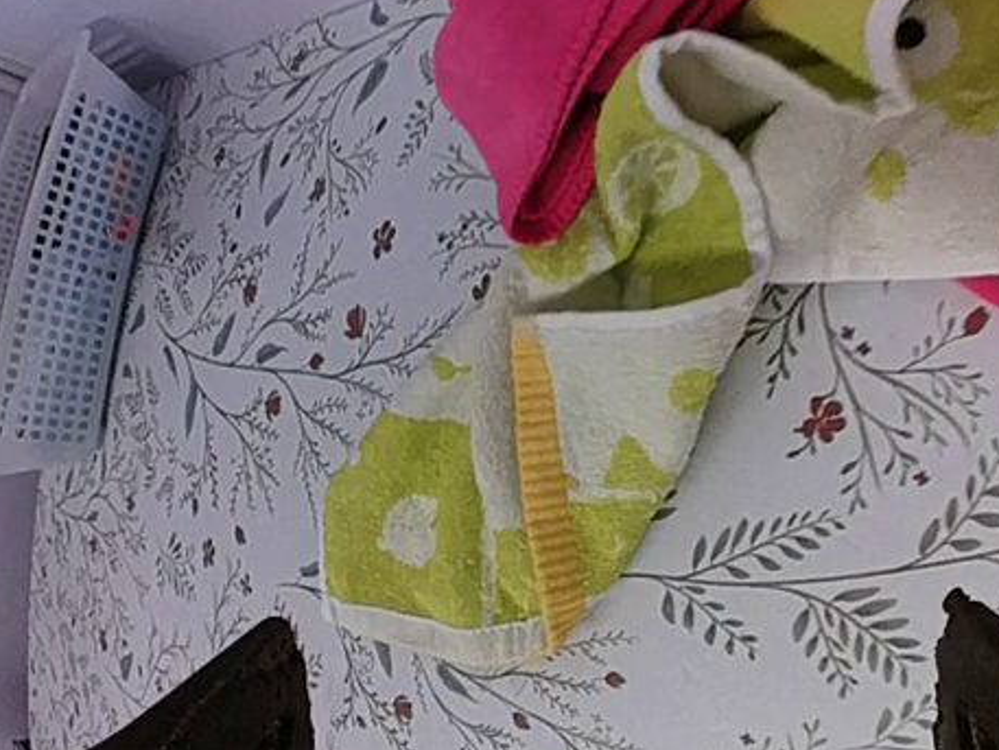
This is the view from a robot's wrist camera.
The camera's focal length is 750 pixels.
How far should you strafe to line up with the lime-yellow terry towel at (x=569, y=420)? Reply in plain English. I'd say 0.014 m left.
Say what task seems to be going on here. The gripper seems to be handling cloths on a table, perhaps to fold or sort them.
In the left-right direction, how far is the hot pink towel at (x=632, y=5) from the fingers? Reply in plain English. Approximately 0.004 m right.
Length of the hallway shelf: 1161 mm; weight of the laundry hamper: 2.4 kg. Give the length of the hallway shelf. The hallway shelf is 1161 mm long.
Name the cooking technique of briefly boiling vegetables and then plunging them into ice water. Blanching
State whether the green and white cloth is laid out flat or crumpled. Crumpled and partly folded over
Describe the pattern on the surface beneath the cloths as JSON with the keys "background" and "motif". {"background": "white", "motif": "grey leafy branches with small dark red flowers"}
